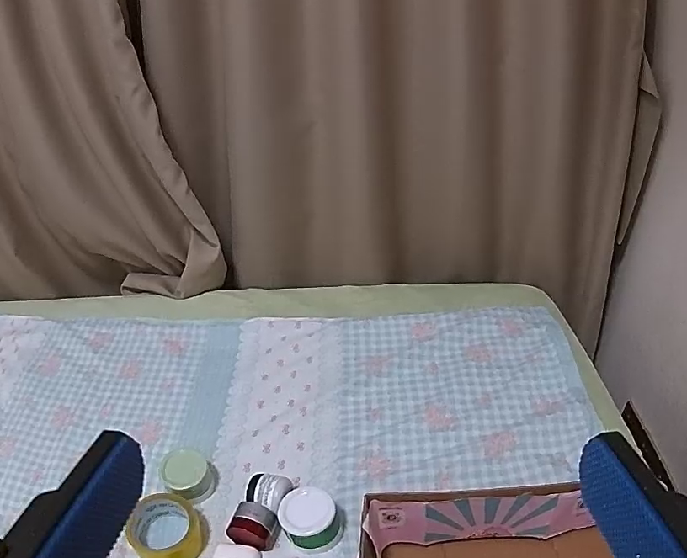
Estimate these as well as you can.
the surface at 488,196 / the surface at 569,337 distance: 33 cm
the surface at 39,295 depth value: 104 cm
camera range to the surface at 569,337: 83 cm
